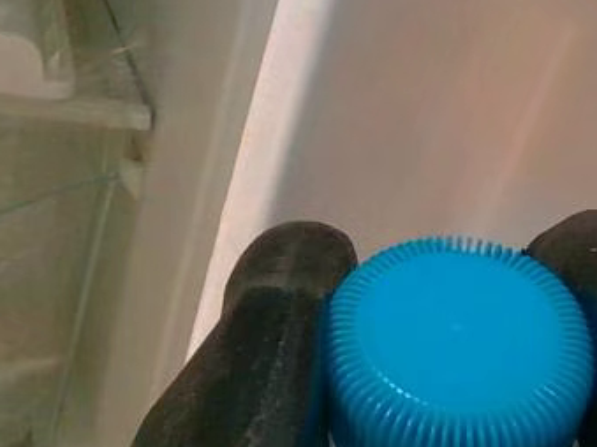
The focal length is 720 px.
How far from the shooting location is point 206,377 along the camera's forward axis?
0.068 metres

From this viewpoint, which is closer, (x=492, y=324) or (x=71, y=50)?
(x=492, y=324)

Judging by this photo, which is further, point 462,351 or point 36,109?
point 36,109

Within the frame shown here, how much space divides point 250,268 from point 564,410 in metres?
0.038

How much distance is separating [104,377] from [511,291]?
0.318 metres

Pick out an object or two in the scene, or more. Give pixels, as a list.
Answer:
- clear blue-capped bottle (455, 379)

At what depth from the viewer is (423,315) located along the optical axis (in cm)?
7.3

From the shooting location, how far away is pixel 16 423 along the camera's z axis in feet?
1.320

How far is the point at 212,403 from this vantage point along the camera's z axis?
0.212 feet

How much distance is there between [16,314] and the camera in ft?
1.238

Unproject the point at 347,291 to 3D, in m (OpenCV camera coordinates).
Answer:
(0.006, 0.007, 0.077)

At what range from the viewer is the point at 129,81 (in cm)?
31.7

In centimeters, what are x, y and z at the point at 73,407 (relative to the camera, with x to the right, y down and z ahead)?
(-11.7, 9.7, 39.4)

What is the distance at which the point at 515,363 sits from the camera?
0.069 meters

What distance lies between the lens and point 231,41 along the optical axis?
0.225 meters

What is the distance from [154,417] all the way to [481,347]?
0.105 feet

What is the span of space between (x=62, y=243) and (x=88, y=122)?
6.9 cm
